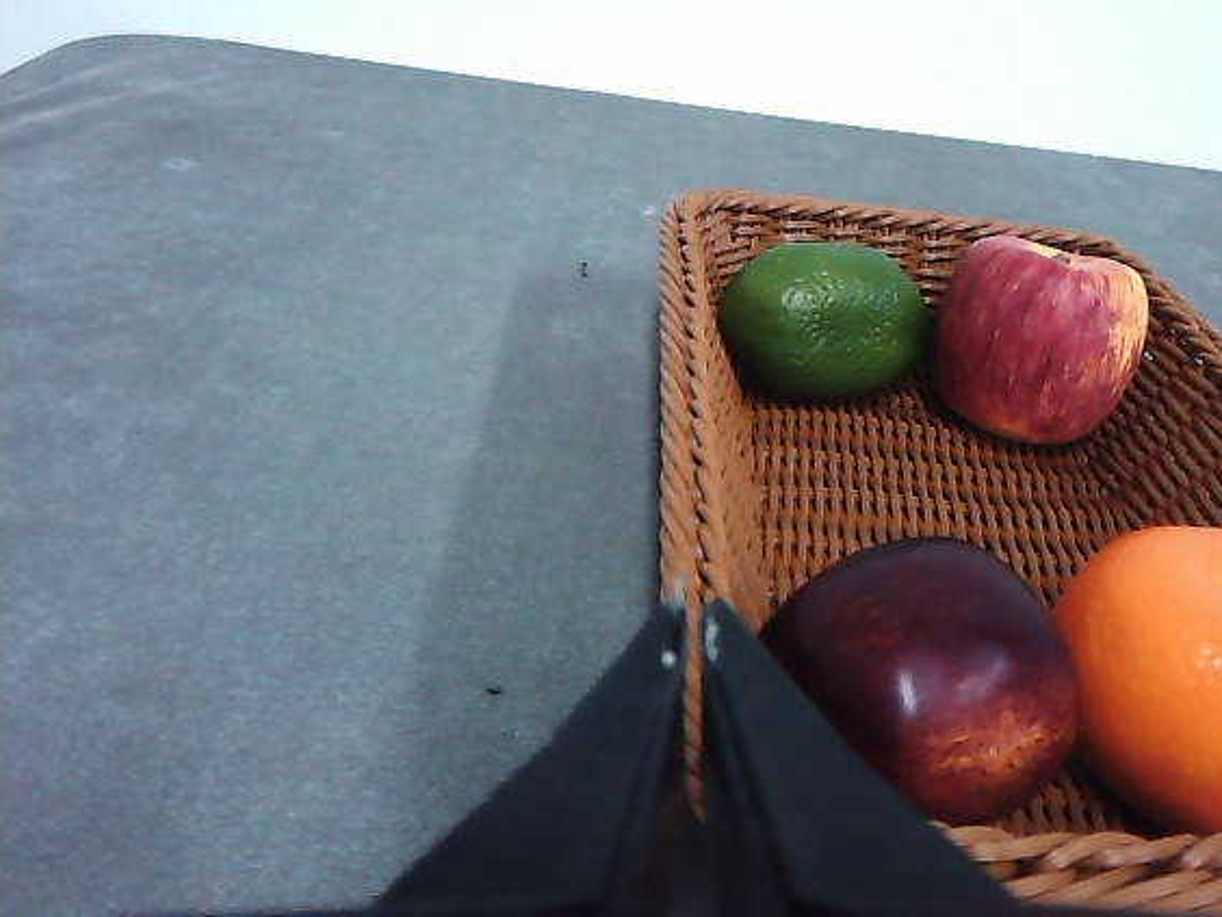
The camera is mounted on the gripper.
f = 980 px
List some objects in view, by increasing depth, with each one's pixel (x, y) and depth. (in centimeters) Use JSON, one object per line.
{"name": "red apple", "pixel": [930, 657], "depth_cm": 19.5}
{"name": "red apple", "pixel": [1036, 343], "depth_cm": 33.2}

